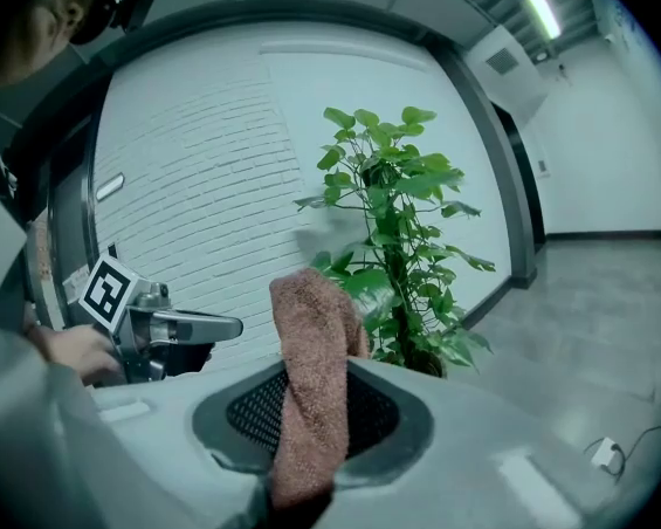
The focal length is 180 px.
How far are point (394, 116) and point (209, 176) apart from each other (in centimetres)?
134.2

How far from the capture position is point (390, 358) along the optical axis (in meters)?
0.685

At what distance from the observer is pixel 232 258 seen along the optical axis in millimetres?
824

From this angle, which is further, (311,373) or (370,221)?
(370,221)

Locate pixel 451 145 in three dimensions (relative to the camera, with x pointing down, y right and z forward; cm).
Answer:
(-102.5, 106.2, 121.8)

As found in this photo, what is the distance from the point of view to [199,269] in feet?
2.539

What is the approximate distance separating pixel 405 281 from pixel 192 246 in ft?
3.352

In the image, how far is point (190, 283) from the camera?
0.759 meters

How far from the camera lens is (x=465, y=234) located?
4.184ft

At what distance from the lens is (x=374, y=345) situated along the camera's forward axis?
72.6cm

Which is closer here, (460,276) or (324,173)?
(324,173)

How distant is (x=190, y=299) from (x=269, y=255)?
49.2 cm

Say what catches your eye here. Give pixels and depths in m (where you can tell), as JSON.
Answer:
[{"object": "brown cloth", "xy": [309, 369], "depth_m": 0.071}, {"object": "plant", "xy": [398, 241]}]

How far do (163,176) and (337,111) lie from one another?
96.8 cm

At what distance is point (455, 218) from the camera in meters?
1.233

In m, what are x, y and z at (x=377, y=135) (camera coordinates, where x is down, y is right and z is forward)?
(-0.541, 0.203, 0.639)

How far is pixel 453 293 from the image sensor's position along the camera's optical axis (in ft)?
4.130

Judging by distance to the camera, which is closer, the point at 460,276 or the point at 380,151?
the point at 380,151
